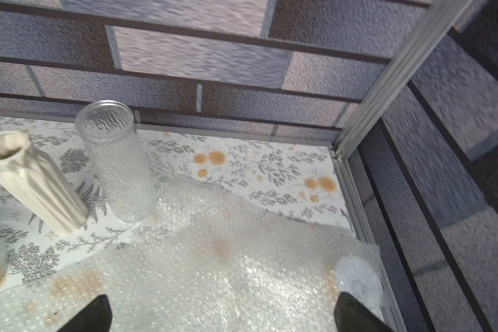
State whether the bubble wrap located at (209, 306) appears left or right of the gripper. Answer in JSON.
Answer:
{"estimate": "left"}
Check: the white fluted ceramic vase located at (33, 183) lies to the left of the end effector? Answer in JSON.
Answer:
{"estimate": true}
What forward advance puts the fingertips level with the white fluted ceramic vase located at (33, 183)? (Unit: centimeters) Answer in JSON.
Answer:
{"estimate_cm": 19.1}
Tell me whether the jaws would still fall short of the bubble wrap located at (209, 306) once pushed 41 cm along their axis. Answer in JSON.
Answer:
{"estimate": false}
